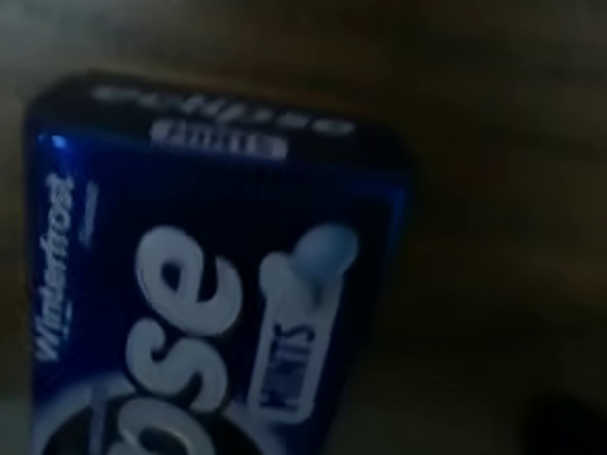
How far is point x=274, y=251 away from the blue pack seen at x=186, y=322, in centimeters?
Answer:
Roughly 1.3 cm in a straight line.
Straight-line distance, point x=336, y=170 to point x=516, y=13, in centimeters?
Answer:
I get 2.9 cm.
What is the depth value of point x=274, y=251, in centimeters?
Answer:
I'd estimate 7.2 cm.
